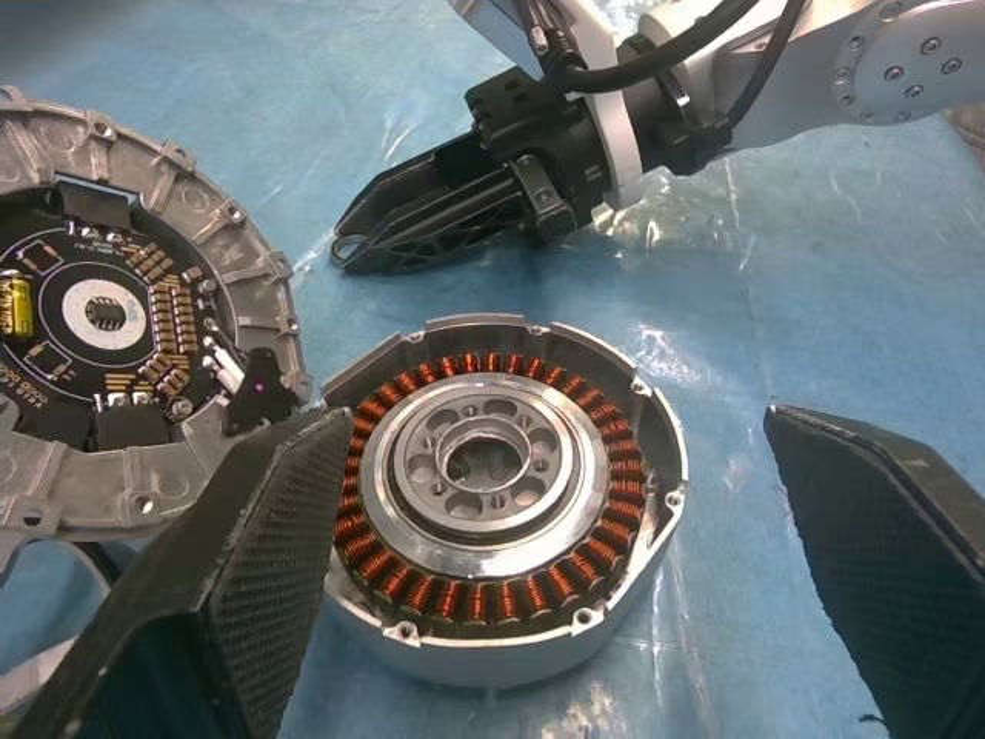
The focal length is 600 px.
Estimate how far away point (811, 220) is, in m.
0.257
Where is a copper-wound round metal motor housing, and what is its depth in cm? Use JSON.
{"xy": [511, 508], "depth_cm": 13.1}
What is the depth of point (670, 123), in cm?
20.6
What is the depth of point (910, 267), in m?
0.236
